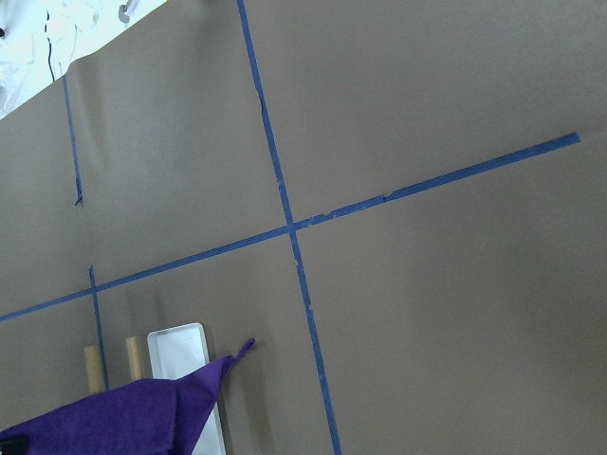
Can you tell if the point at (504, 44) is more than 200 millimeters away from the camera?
yep
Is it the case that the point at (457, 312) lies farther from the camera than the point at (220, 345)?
nope
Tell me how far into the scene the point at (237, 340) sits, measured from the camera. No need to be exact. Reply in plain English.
The camera is 597 millimeters from the point at (237, 340).
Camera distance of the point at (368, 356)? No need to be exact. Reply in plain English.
505 millimeters.
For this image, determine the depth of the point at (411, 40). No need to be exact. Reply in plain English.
Looks like 493 millimeters.
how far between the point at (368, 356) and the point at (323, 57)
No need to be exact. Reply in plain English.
Straight line: 367 millimeters.
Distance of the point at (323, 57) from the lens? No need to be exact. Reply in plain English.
It's about 547 millimeters away.
